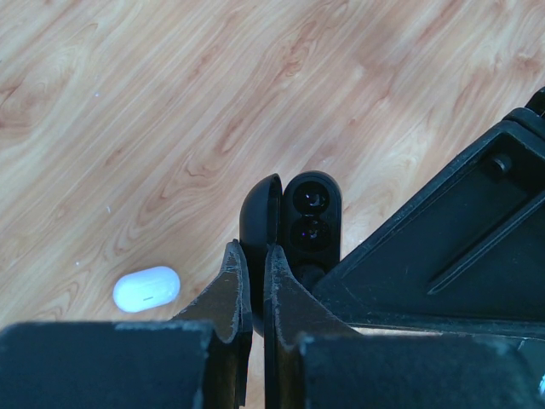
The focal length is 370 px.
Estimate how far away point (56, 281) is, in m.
0.381
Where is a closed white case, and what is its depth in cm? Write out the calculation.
Location: (145, 289)
Edge pixels: (113, 299), (180, 280)
Apparent size = sqrt((180 - 113)^2 + (299 - 280)^2) = 70 px
Actual size: about 6.8 cm
Distance = focal length * actual size / apparent size = 370 * 6.8 / 70 = 35.9 cm
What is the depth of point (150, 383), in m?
0.030
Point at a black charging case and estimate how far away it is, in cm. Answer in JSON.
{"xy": [295, 217], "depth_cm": 14.4}
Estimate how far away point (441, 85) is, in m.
0.492
